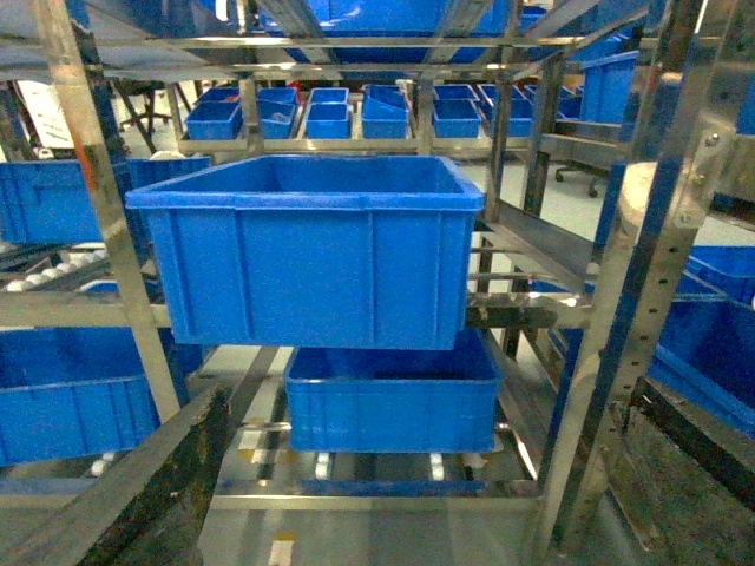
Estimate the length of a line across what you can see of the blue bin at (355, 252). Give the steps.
Physical span ≈ 32.1 cm
Edges: (156, 252), (468, 252)
Span in the image = 468 − 156 = 312 px
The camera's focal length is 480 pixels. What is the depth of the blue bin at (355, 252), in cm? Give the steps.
Distance = focal length × physical span ÷ span in the image = 480 × 32.1 ÷ 312 = 49.4 cm
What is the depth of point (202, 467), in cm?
8.6
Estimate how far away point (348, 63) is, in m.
1.00
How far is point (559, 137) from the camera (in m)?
1.07
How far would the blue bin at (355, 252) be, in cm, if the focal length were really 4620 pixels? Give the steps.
Distance = focal length × physical span ÷ span in the image = 4620 × 32.1 ÷ 312 = 475.3 cm
